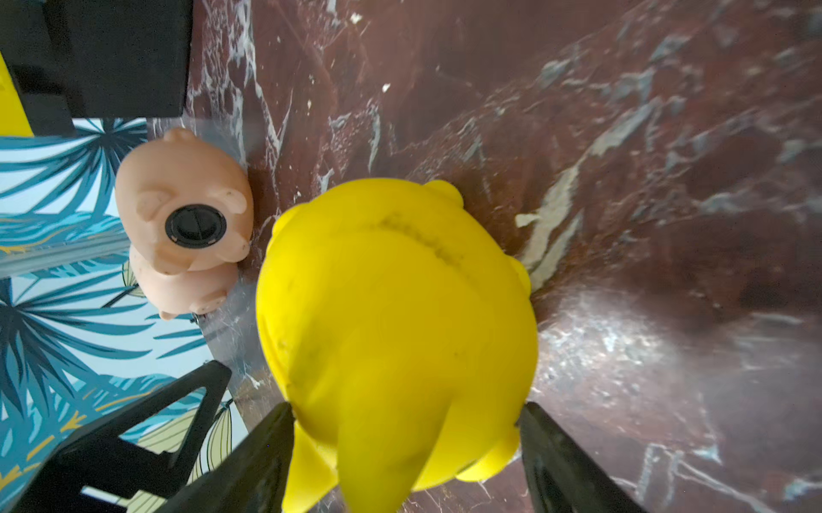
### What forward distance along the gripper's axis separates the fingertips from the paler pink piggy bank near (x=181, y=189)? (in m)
0.16 m.

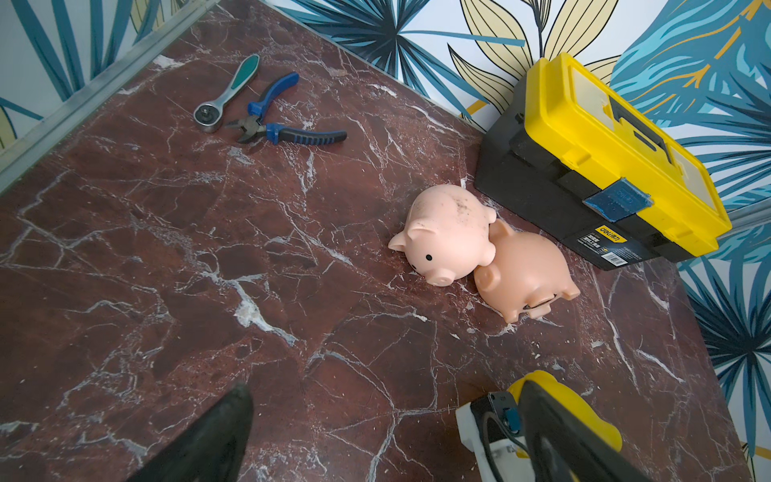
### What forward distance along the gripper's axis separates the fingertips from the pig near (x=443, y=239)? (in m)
0.20 m.

